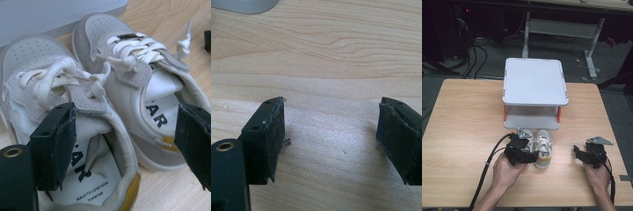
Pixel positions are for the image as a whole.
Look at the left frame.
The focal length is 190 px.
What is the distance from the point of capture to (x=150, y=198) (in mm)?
155

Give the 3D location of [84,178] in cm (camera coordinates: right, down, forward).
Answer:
(-1.5, 5.1, 13.1)

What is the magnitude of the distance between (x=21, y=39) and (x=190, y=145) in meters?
0.145

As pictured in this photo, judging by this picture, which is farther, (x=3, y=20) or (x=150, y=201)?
(x=3, y=20)

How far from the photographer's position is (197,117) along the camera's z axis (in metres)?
0.082

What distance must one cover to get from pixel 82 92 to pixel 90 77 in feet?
0.036

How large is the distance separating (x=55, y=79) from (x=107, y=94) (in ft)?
0.141

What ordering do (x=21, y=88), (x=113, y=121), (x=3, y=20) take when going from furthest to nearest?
1. (x=3, y=20)
2. (x=21, y=88)
3. (x=113, y=121)

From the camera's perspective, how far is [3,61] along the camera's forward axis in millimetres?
142

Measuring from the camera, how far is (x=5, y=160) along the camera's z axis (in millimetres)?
62

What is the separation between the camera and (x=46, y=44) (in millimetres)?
154

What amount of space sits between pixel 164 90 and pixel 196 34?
0.511 feet

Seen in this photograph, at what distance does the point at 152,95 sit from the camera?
13.7cm

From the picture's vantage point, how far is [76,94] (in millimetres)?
101

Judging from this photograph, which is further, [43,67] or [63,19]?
[63,19]

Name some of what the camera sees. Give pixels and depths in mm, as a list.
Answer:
- small white shoe [29, 63]: 141 mm

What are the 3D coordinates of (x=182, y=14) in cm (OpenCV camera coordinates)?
(10.6, -12.6, 26.0)

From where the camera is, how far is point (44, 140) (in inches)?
2.65
